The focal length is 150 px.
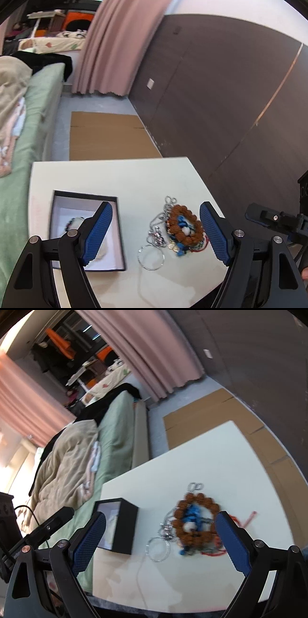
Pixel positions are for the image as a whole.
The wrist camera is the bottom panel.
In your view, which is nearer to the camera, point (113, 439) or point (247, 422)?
point (113, 439)

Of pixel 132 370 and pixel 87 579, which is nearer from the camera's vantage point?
pixel 87 579

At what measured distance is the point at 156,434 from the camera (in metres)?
1.301

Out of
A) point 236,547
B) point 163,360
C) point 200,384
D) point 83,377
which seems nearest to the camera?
point 236,547

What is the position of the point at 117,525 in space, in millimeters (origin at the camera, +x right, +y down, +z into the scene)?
(-72, 120, 261)

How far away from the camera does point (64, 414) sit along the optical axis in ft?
5.331

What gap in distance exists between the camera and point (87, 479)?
1.777ft

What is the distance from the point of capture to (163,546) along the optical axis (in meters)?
0.238

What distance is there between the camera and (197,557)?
0.193 m

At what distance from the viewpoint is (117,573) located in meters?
0.250

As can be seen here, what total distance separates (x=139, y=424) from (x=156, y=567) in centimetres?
102.9

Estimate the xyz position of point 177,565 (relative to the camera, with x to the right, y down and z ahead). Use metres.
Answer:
(0.039, 0.170, 0.202)

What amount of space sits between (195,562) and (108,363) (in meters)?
2.051

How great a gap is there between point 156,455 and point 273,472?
825mm

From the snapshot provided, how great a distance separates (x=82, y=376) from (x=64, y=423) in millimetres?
862

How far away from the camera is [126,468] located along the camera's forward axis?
697 mm

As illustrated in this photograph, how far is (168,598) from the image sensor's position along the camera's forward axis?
16.7 centimetres
